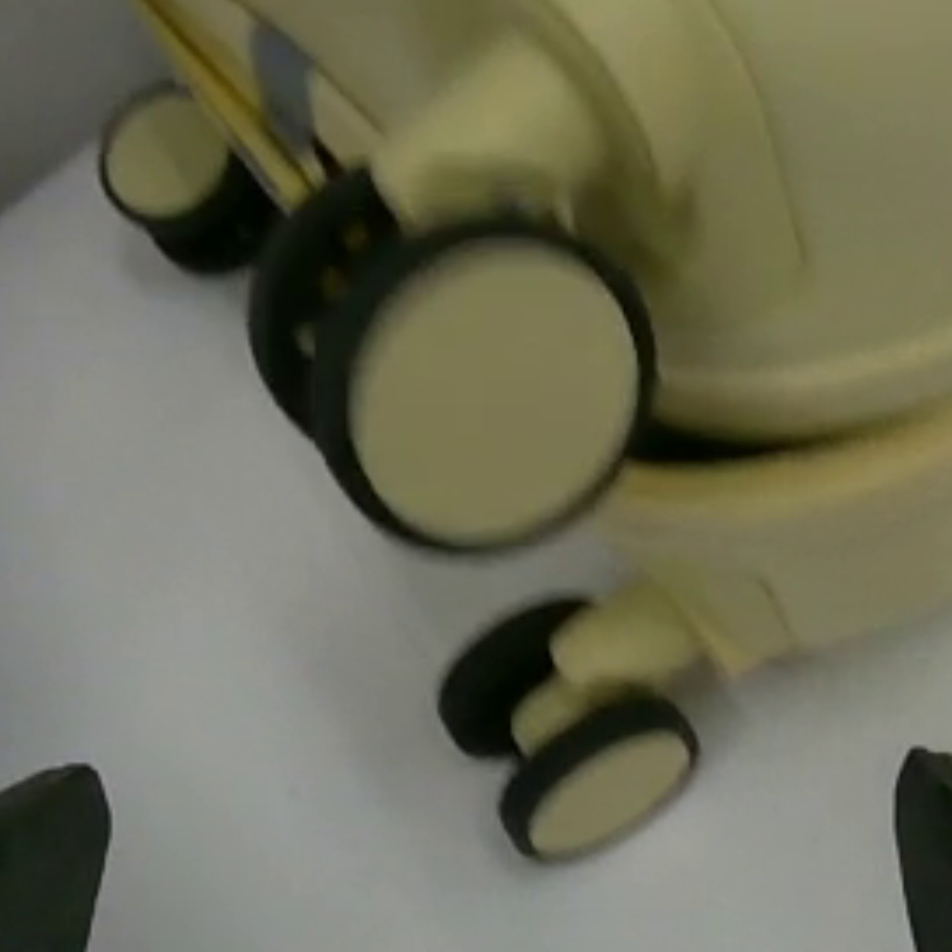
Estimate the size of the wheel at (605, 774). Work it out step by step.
Real size ≈ 5.4 cm
Edges: (512, 841), (683, 719)
Apparent size = √((683 − 512)² + (841 − 719)²) = 210 px
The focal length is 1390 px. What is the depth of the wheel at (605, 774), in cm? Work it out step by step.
Distance from the camera = focal length × real size / apparent size = 1390 × 5.4 / 210 = 35.7 cm
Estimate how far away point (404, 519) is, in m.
0.209
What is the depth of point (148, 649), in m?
0.464
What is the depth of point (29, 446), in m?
0.530
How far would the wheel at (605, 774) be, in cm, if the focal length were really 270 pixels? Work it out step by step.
Distance from the camera = focal length × real size / apparent size = 270 × 5.4 / 210 = 6.9 cm
